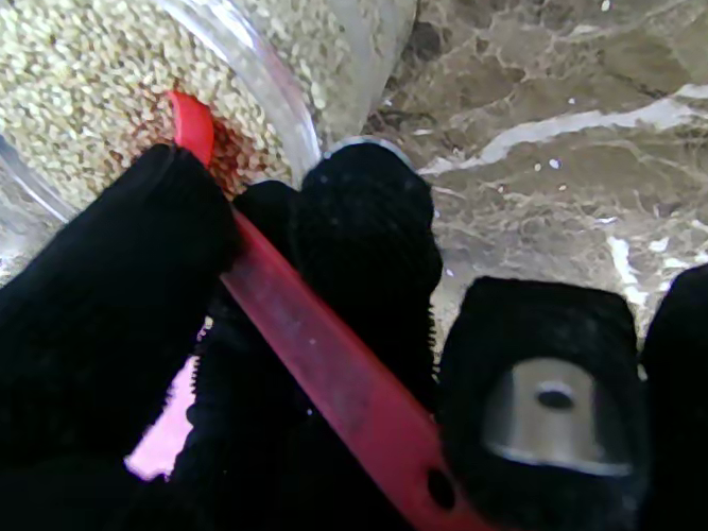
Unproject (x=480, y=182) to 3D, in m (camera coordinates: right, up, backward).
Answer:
(0.046, 0.031, -0.213)

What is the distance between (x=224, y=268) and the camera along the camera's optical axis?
9.4 cm

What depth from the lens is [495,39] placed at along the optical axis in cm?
17.2

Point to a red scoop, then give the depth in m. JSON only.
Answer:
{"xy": [334, 361], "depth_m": 0.078}

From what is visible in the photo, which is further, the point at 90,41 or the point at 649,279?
the point at 649,279

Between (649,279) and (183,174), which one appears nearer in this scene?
(183,174)

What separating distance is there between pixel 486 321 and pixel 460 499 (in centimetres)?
1.9

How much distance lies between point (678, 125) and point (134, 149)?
0.155 metres

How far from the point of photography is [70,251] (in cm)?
7.3

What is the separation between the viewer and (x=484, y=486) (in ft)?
0.186

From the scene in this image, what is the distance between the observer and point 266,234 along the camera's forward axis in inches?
3.97

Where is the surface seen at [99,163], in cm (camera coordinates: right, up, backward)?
(-6.2, 2.5, -13.9)

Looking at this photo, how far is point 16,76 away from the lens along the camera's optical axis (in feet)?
0.406

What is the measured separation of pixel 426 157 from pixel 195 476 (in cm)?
14.7

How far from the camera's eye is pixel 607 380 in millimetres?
58

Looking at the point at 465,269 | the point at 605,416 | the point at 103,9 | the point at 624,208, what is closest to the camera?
the point at 605,416

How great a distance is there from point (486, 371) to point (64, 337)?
0.047m

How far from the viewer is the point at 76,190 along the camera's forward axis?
0.488 feet
